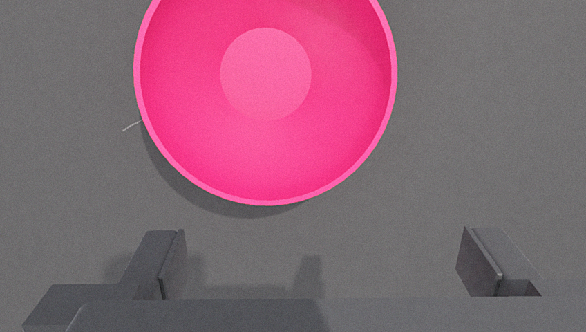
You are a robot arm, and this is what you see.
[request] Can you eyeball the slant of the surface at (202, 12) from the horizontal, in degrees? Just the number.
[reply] 49
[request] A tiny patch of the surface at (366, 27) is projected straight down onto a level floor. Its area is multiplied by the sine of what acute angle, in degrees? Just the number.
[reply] 27
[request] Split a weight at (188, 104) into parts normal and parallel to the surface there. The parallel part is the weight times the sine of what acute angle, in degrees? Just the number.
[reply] 48
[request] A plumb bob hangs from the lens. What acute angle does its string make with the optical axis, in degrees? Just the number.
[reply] 19
